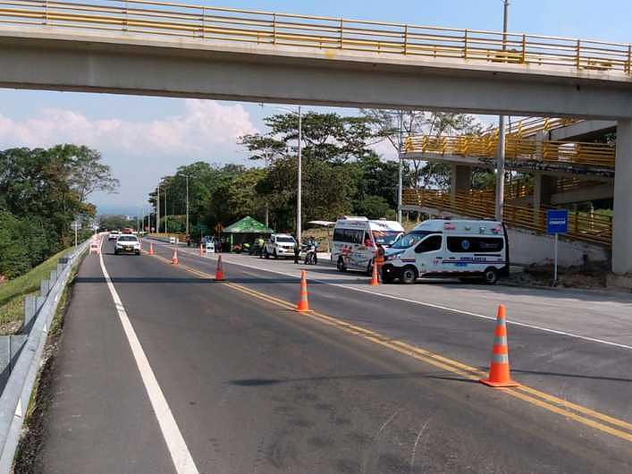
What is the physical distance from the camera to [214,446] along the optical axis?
577 cm

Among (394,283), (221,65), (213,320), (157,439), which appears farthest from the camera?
(394,283)

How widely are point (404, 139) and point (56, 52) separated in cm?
2888

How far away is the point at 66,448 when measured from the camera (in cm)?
575

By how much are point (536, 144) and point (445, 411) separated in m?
29.8

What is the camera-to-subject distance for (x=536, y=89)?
24.7m

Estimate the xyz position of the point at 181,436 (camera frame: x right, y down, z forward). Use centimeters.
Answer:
(-118, 176, 605)

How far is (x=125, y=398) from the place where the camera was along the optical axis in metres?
7.42

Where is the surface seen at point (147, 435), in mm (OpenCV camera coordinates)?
(-1489, 1754, 6068)

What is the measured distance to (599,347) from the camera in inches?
432

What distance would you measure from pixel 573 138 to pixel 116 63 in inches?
1017

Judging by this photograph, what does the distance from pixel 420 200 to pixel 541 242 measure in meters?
10.6

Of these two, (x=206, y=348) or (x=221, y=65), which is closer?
(x=206, y=348)

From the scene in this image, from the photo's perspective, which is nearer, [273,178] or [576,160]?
[576,160]

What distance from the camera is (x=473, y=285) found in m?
26.6

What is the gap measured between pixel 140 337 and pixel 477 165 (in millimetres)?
29055

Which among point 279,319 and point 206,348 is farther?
point 279,319

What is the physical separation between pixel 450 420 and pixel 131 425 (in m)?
3.00

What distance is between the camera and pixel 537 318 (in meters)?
14.8

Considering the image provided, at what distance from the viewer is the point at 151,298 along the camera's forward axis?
18.7m

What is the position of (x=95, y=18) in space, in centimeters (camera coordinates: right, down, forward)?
(-669, -663, 2090)

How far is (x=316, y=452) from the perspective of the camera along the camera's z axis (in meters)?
5.63

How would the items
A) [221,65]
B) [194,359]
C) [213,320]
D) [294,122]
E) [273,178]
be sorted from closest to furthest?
1. [194,359]
2. [213,320]
3. [221,65]
4. [273,178]
5. [294,122]
